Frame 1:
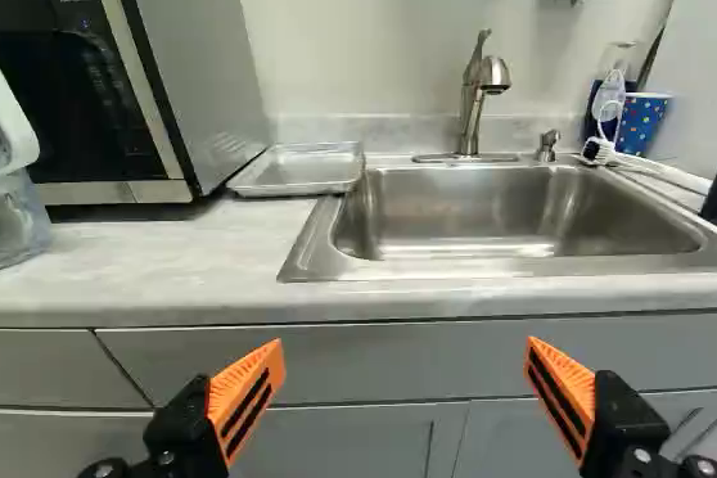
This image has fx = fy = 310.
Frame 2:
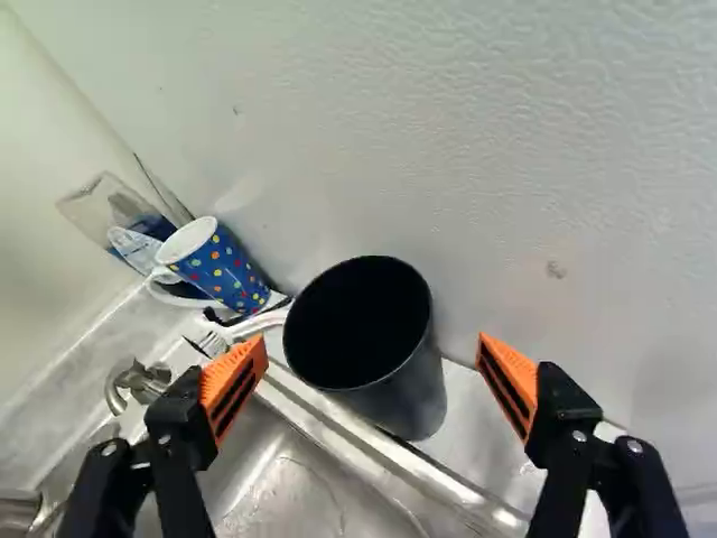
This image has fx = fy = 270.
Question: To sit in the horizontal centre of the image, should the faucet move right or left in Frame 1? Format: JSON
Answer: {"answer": "left"}

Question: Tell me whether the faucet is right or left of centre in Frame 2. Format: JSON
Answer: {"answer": "left"}

